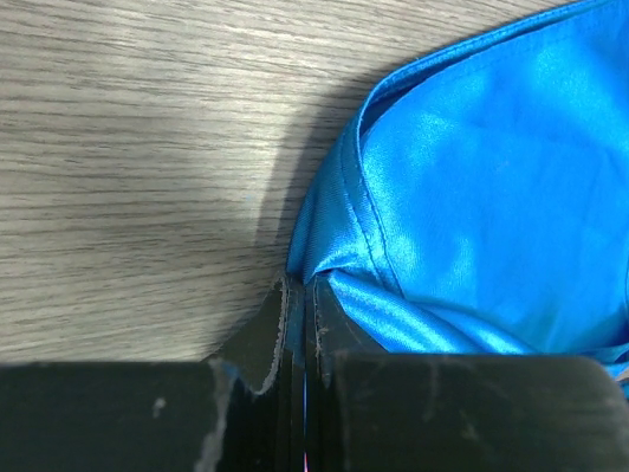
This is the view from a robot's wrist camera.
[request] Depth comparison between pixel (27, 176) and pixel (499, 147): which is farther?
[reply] I'd go with pixel (499, 147).
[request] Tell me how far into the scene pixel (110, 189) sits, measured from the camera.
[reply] It's roughly 118 mm from the lens.
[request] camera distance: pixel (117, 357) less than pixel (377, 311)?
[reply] Yep
